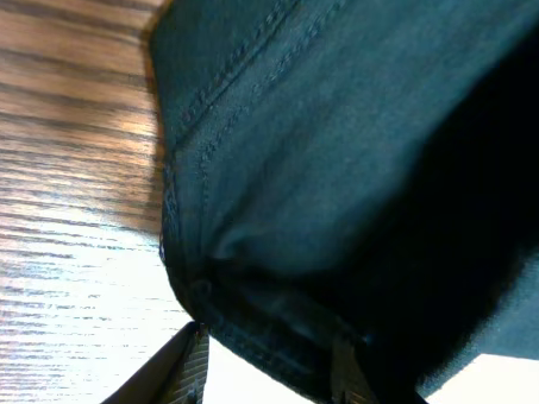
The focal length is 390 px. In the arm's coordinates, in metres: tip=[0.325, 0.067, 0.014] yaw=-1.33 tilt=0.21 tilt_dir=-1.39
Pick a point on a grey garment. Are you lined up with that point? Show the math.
Grey garment: at (409, 144)
Spot straight below the gripper: (262, 319)
Gap right in the picture ≈ 0.044 m
Gap up in the picture ≈ 0.042 m
Picture right, in the arm's axes = (cos(yaw), sin(yaw)) = (cos(-1.33), sin(-1.33)) = (0.238, -0.971)
Picture up, in the arm's axes = (-sin(yaw), cos(yaw)) = (0.971, 0.238)
Move = gap right × picture right + gap up × picture up = 0.044 × (0.238, -0.971) + 0.042 × (0.971, 0.238) = (0.051, -0.033) m
Goal = tip + move = (0.325, 0.067) + (0.051, -0.033) = (0.376, 0.034) m
Length of the move = √(0.051² + (-0.033)²) = 0.061 m
Lined up (within 0.02 m)? 0.061 ≥ 0.02, so no
